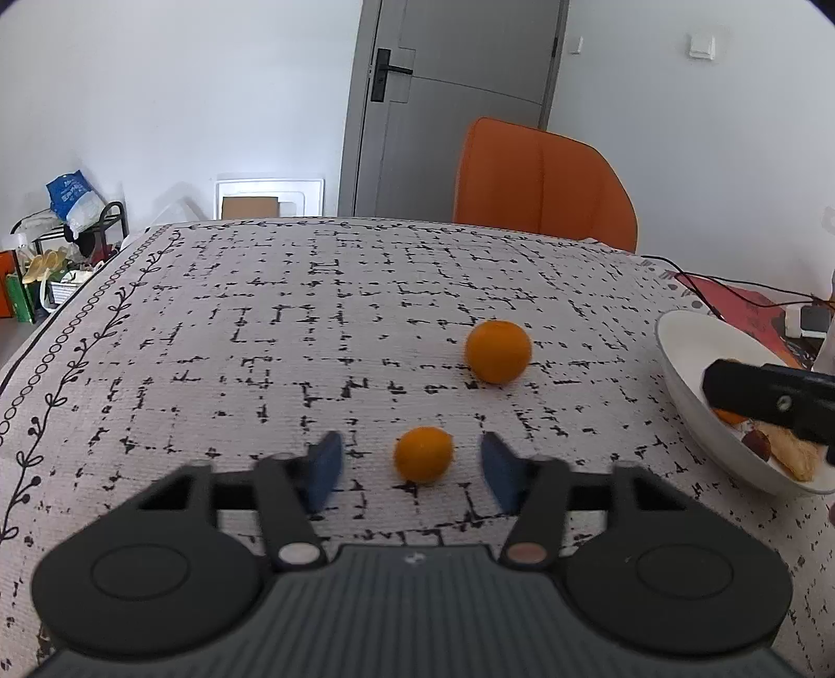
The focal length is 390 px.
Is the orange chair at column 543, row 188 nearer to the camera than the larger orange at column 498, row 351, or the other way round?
the larger orange
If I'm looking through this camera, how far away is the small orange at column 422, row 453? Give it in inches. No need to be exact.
6 inches
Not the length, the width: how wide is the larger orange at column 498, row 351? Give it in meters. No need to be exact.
0.04 meters
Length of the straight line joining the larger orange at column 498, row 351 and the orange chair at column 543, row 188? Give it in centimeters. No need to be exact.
67 centimeters
